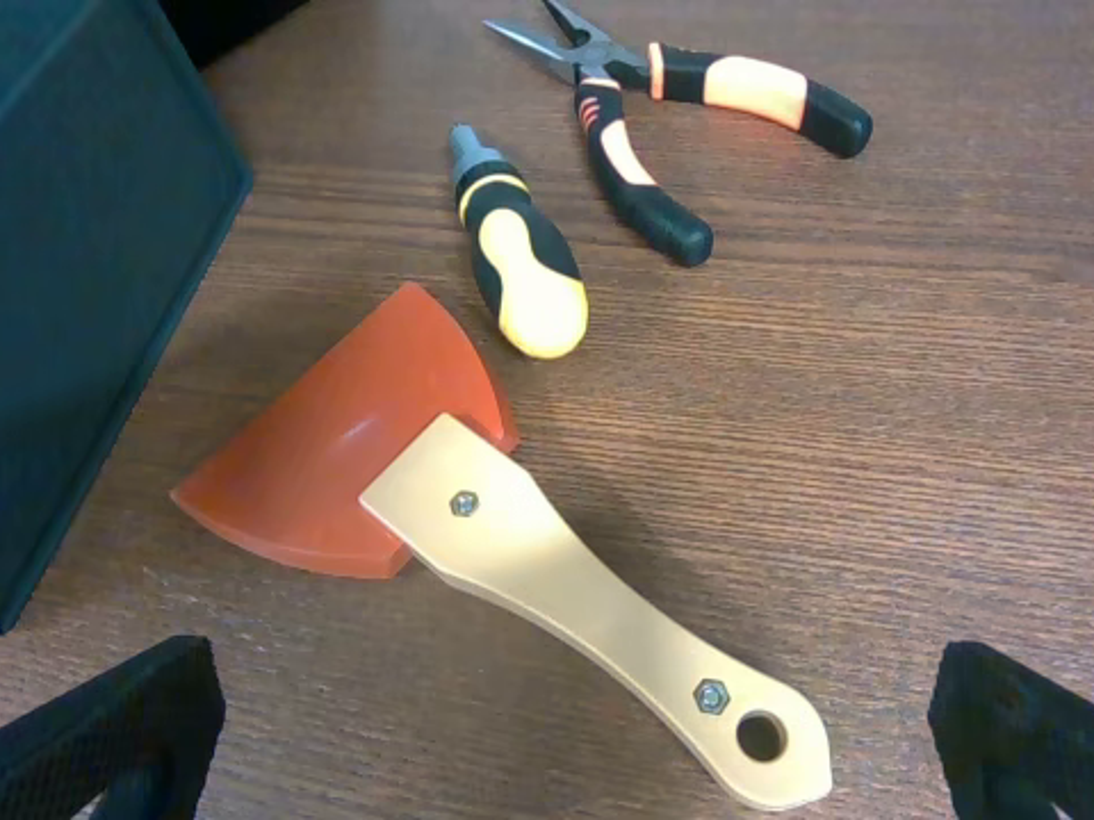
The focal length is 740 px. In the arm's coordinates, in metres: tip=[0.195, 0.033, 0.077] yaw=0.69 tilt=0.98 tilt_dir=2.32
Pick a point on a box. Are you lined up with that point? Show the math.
Box: at (51, 178)
Spot straight below the gripper: (609, 760)
Gap right in the image ≈ -0.139 m
Gap up in the image ≈ 0.130 m
Image right, in the arm's axes = (cos(yaw), sin(yaw)) = (cos(0.69), sin(0.69)) = (0.771, 0.637)
Image up, in the arm's axes = (-sin(yaw), cos(yaw)) = (-0.637, 0.771)
Move = gap right × image right + gap up × image up = -0.139 × (0.771, 0.637) + 0.130 × (-0.637, 0.771) = (-0.190, 0.012) m
New position = tip + move = (0.195, 0.033) + (-0.190, 0.012) = (0.005, 0.045) m
Distance to move = √((-0.190)² + 0.012²) = 0.190 m
Lined up (within 0.02 m)? 0.190 ≥ 0.02, so no
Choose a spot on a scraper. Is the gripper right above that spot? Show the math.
Scraper: at (370, 468)
Spot straight below the gripper: (609, 760)
Gap right in the image ≈ -0.064 m
Gap up in the image ≈ 0.072 m
Image right, in the arm's axes = (cos(yaw), sin(yaw)) = (cos(0.69), sin(0.69)) = (0.771, 0.637)
Image up, in the arm's axes = (-sin(yaw), cos(yaw)) = (-0.637, 0.771)
Move = gap right × image right + gap up × image up = -0.064 × (0.771, 0.637) + 0.072 × (-0.637, 0.771) = (-0.095, 0.015) m
New position = tip + move = (0.195, 0.033) + (-0.095, 0.015) = (0.100, 0.048) m
Distance to move = √((-0.095)² + 0.015²) = 0.096 m
Lined up (within 0.02 m)? 0.096 ≥ 0.02, so no
